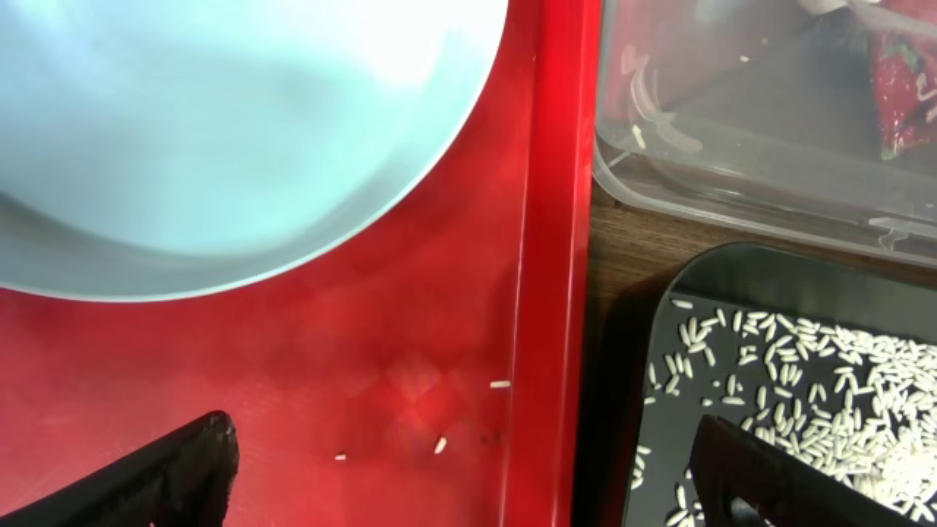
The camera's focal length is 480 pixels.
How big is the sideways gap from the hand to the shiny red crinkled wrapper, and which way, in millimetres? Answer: 157 millimeters right
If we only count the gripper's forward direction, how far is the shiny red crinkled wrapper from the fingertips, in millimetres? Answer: 116 millimeters
